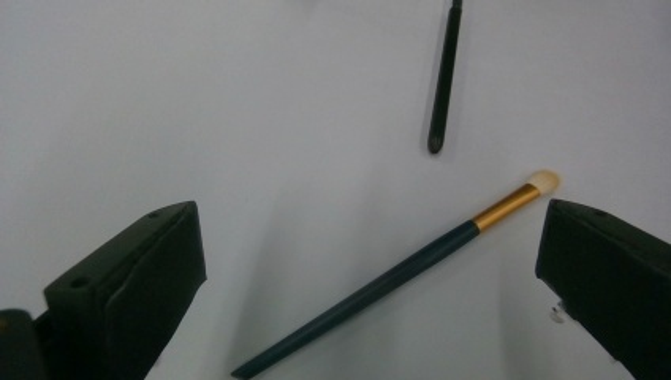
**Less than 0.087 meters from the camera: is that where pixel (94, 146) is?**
no

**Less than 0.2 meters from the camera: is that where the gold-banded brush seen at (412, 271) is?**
yes

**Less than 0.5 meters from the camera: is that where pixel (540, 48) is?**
yes

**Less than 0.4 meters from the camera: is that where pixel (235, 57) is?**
yes

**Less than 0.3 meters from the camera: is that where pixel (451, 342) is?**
yes

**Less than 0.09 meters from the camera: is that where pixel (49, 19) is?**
no

